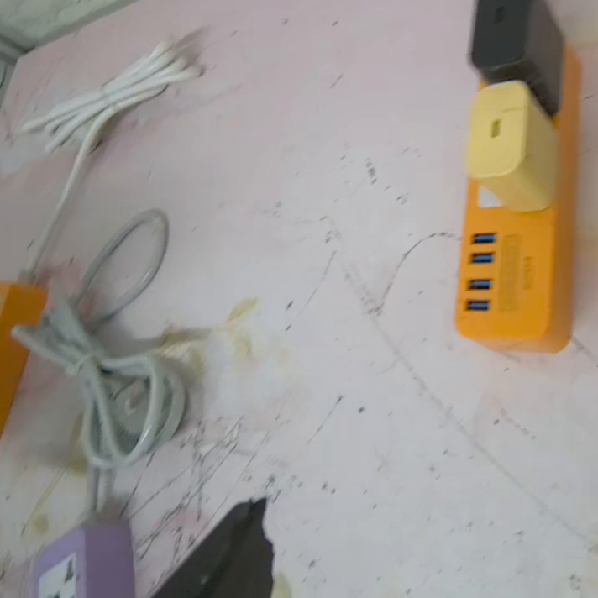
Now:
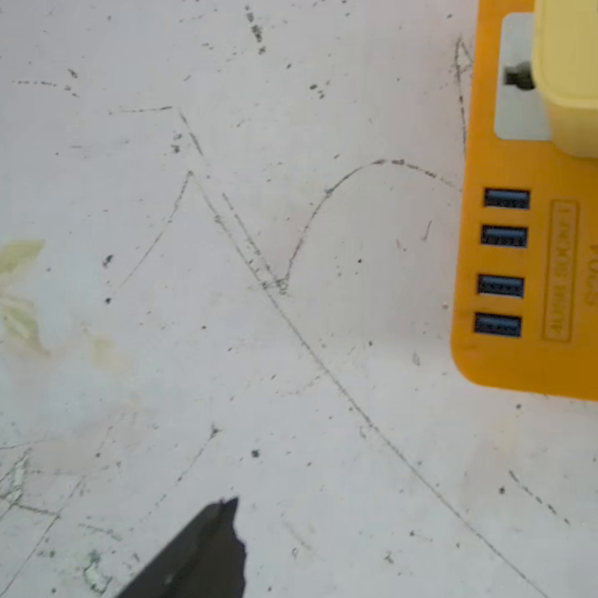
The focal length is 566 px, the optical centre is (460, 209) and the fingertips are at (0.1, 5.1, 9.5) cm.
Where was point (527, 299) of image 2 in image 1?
[493, 290]
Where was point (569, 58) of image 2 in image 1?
[478, 158]
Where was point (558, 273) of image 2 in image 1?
[509, 274]
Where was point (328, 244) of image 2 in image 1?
[404, 284]
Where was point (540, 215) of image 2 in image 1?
[500, 245]
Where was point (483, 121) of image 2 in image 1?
[472, 200]
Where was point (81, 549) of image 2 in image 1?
[265, 474]
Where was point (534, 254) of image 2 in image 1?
[497, 265]
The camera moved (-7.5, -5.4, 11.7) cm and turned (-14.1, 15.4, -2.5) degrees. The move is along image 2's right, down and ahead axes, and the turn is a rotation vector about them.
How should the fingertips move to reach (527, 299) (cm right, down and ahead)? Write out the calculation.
Same point in image 1: (493, 290)
Lens distortion: small
Corrected for the turn = (493, 290) rotated by (14.1, -15.4, 2.5) degrees = (338, 147)
Shift in x = 338 - 527 = -189 px
Pixels from centre = 338 - 460 = -122 px
Depth = (focal length · move right - pixels from centre · move ahead) / shift = (566 · (-7.5) - (-122) · 11.7) / (-189) = (-4245 - (-1427.4)) / (-189) = -2817.6 / (-189) = 14.9 cm
Right of the camera ≈ 1.8 cm
Down from the camera ≈ 2.2 cm
From the fingertips = (right, down, depth) - fingertips = (1.8, 2.2, 14.9) - (0.1, 5.1, 9.5) = (1.7, -2.9, 5.4) cm
Between the fingers? no
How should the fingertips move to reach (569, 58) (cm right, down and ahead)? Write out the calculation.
Same point in image 1: (478, 158)
Lens distortion: small
Corrected for the turn = (478, 158) rotated by (14.1, -15.4, 2.5) degrees = (325, 4)
Shift in x = 325 - 569 = -244 px
Pixels from centre = 325 - 460 = -135 px
Depth = (focal length · move right - pixels from centre · move ahead) / shift = (566 · (-7.5) - (-135) · 11.7) / (-244) = (-4245 - (-1579.5)) / (-244) = -2665.5 / (-244) = 10.9 cm
Right of the camera ≈ 2.1 cm
Down from the camera ≈ -2.7 cm
From the fingertips = (right, down, depth) - fingertips = (2.1, -2.7, 10.9) - (0.1, 5.1, 9.5) = (2.0, -7.8, 1.4) cm
Between the fingers? no
